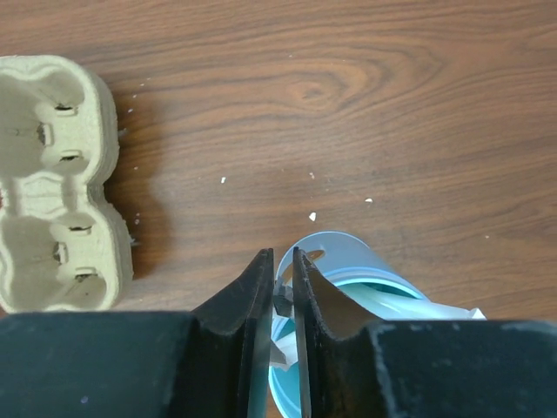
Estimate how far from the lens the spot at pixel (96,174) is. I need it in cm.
I'd say 26.9 cm.
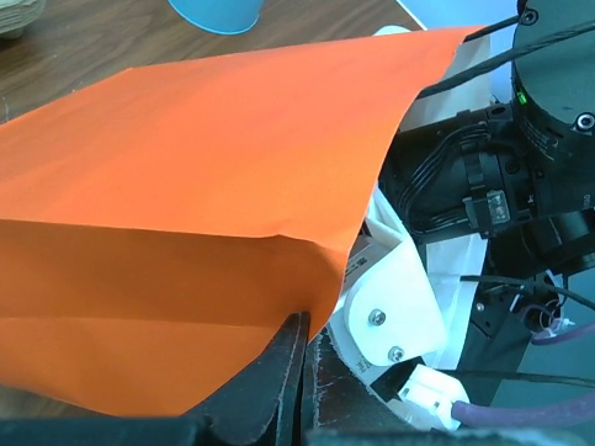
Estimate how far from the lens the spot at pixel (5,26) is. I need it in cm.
I'd say 38.9 cm.
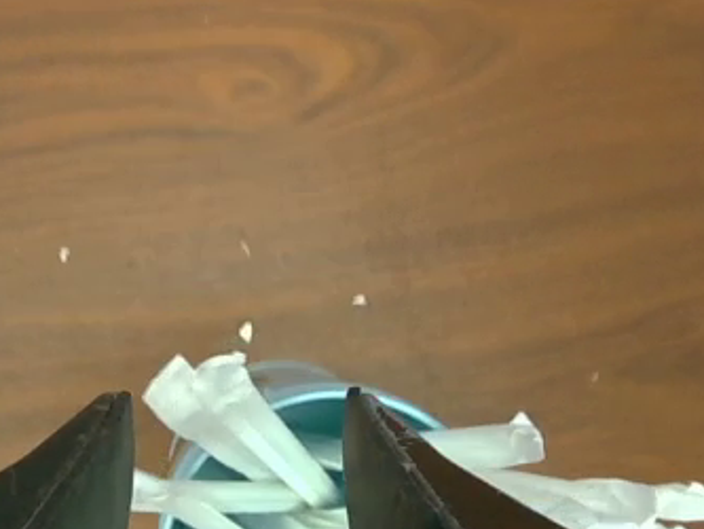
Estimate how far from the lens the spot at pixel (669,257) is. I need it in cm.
I'd say 44.2 cm.
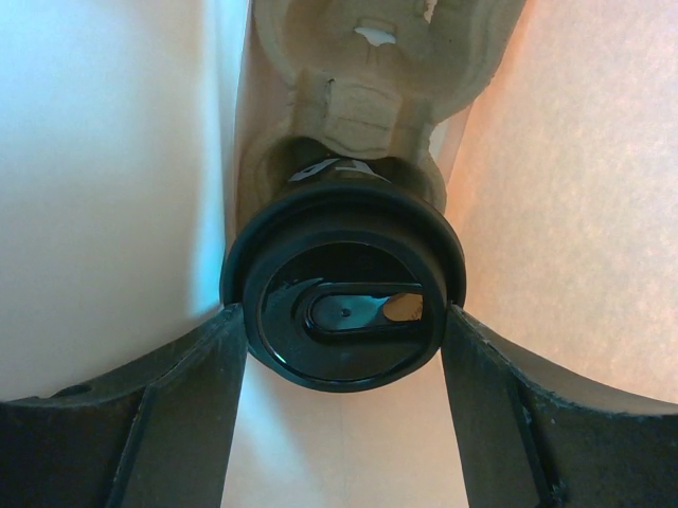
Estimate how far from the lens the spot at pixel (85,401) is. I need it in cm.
I'd say 6.1 cm.
